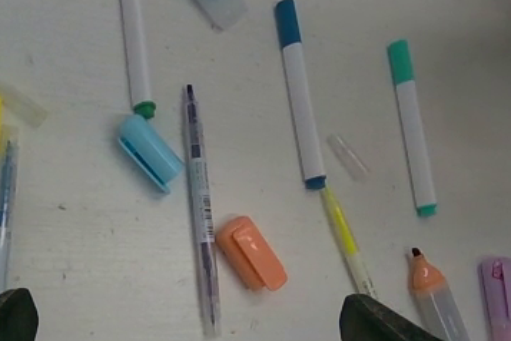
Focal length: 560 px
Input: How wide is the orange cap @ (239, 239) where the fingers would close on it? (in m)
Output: About 0.023 meters, judging by the image.
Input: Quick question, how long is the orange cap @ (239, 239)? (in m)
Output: Approximately 0.046 meters.
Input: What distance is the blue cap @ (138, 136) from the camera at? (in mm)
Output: About 297 millimeters.
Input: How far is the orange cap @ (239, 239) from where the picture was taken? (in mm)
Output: The orange cap @ (239, 239) sits about 314 millimeters away.
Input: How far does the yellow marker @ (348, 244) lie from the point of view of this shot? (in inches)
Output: Around 13.8 inches.
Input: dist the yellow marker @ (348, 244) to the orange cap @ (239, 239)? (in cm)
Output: That's roughly 7.9 centimeters.
